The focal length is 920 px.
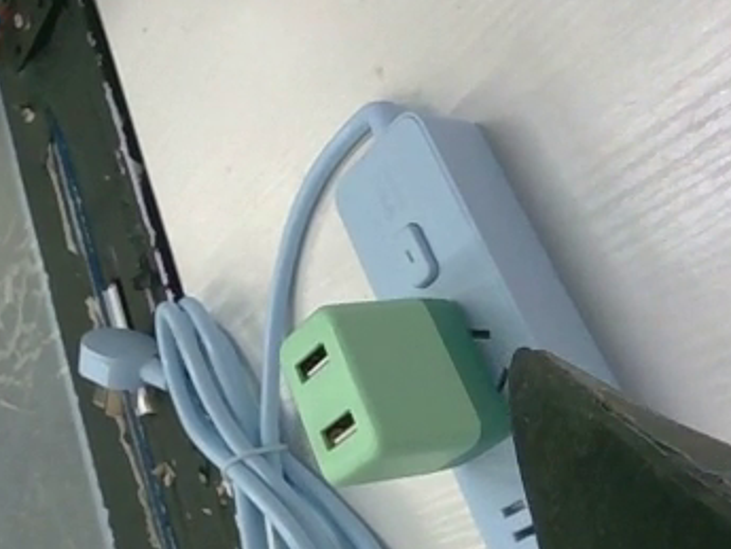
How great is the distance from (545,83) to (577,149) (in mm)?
21

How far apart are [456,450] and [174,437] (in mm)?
224

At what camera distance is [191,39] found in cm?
39.3

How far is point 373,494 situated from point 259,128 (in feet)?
0.479

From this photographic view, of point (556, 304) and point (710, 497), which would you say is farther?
point (556, 304)

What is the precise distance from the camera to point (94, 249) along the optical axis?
46.7cm

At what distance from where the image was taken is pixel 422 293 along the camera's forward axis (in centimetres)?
25.8

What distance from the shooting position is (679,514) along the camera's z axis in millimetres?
95

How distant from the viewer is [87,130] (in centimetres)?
46.7

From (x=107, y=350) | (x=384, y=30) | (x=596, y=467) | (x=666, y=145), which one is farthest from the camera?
(x=107, y=350)

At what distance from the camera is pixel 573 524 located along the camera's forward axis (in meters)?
0.123

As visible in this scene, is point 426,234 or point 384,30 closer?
point 426,234

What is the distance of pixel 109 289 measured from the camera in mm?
458

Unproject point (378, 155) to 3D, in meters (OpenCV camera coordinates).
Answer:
(0.003, -0.035, 0.270)

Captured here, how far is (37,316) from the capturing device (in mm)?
524

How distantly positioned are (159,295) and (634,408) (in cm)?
32.9

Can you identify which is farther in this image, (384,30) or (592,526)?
(384,30)

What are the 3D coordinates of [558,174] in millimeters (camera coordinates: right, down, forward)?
(52, -27, 258)

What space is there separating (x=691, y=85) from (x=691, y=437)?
0.141 m

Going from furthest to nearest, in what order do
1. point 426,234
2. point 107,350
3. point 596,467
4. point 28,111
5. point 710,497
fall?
1. point 28,111
2. point 107,350
3. point 426,234
4. point 596,467
5. point 710,497

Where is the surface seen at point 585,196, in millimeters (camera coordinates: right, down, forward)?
(58, -21, 253)

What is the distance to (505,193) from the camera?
260 mm

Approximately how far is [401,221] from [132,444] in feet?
0.775
